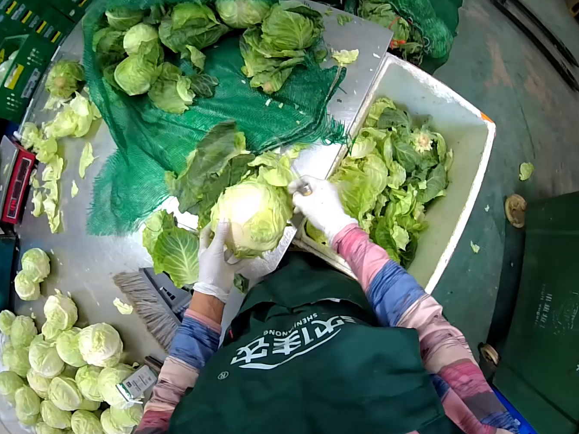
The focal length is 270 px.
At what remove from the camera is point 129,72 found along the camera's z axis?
1.707 feet

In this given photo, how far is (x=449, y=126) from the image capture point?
0.812 m

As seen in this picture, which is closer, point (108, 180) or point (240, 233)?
point (240, 233)

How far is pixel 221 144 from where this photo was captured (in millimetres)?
537

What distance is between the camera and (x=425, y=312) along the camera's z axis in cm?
30.8

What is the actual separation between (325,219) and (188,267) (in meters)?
0.346

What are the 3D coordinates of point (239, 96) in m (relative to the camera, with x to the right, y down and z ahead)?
(-0.115, -0.294, 0.590)

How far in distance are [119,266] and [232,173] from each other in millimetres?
407

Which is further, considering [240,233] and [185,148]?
[185,148]

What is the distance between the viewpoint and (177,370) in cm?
31.2

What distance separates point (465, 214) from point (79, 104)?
4.037 feet

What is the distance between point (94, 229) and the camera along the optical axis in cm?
53.5

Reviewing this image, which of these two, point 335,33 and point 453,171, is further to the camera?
point 453,171

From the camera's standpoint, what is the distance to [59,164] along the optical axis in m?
0.603

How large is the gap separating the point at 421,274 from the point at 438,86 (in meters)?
0.579

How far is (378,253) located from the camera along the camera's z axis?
1.244 feet

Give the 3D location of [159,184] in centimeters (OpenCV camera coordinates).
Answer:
(-30.7, -7.9, 57.6)

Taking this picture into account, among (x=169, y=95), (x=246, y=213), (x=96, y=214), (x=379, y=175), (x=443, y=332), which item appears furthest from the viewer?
(x=379, y=175)

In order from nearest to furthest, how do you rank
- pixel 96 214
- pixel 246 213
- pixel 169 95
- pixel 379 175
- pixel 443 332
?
pixel 443 332 → pixel 246 213 → pixel 96 214 → pixel 169 95 → pixel 379 175

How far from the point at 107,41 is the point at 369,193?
2.897 ft

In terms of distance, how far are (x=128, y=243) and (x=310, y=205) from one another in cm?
48.6

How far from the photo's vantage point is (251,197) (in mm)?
446

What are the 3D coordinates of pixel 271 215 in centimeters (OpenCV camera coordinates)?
(-3.0, -0.3, 44.9)
